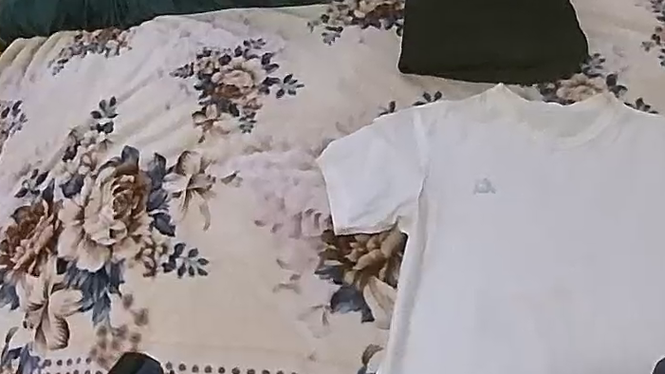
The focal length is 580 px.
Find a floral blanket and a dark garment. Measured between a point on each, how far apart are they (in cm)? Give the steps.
Floral blanket: at (131, 189), depth ≈ 101.5 cm
Dark garment: at (474, 22), depth ≈ 113.6 cm
Difference in the image plane ≈ 74.4 cm
Depth difference = 113.6 - 101.5 = 12.1 cm
Straight-line distance = sqrt(difference in the image plane^2 + depth difference^2) = sqrt(74.4^2 + 12.1^2) = 75.4 cm
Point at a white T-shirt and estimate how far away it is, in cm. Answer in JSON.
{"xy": [563, 232], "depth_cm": 94.1}
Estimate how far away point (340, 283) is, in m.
0.913
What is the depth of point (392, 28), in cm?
119.3
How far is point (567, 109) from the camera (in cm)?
106.9
